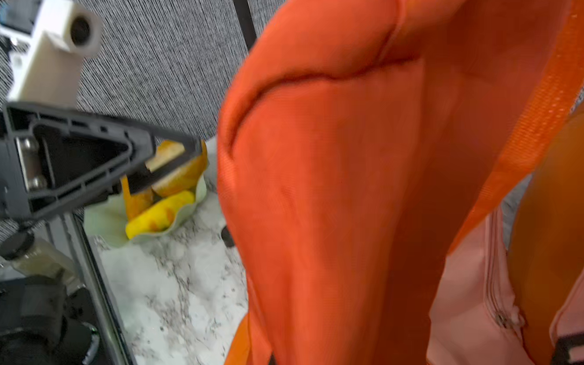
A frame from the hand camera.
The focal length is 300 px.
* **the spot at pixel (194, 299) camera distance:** 46 centimeters
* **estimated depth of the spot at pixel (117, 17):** 55 centimeters
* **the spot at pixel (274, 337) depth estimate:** 6 centimeters
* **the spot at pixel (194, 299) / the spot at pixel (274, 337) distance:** 45 centimeters
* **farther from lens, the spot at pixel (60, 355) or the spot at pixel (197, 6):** the spot at pixel (197, 6)
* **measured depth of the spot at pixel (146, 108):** 64 centimeters
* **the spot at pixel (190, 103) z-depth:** 70 centimeters
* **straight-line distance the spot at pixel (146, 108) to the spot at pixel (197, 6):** 22 centimeters
